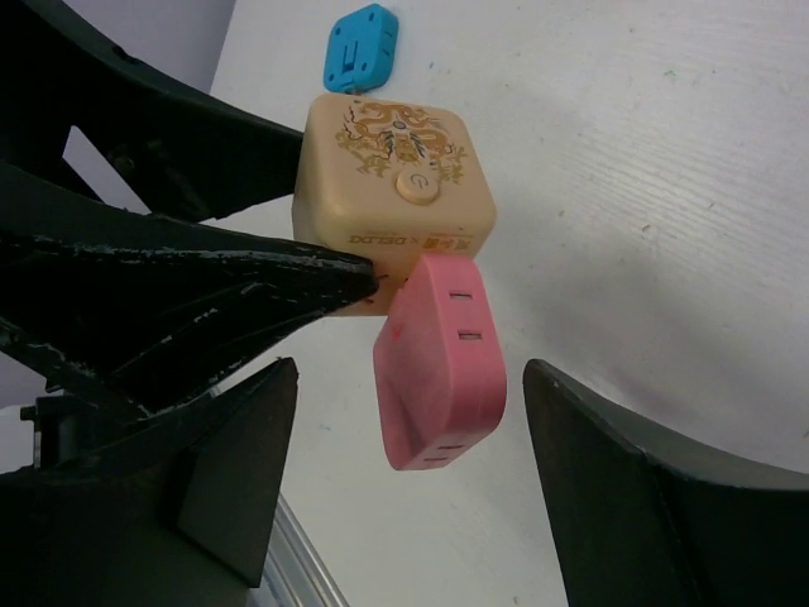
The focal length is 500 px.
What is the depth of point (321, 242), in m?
0.15
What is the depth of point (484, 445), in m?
0.28
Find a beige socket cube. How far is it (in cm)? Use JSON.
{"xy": [392, 189], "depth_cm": 14.6}
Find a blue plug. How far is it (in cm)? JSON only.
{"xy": [360, 49], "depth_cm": 35.8}
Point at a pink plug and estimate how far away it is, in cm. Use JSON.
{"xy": [439, 367], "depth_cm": 13.3}
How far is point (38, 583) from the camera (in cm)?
5.3
